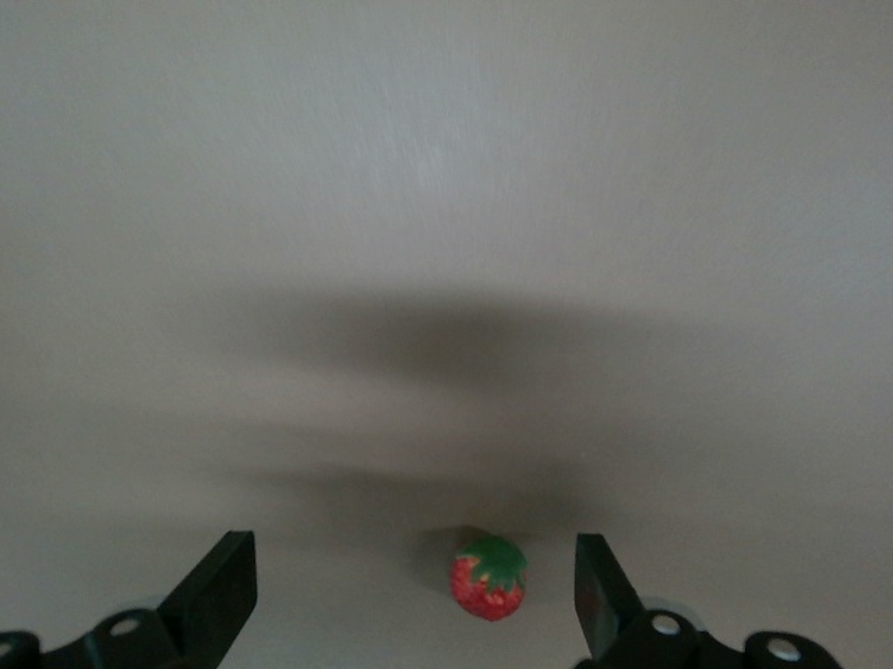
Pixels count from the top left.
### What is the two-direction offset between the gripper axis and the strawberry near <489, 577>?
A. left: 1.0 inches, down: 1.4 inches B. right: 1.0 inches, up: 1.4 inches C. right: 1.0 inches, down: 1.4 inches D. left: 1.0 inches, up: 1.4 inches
C

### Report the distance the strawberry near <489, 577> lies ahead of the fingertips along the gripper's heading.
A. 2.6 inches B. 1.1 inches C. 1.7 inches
C

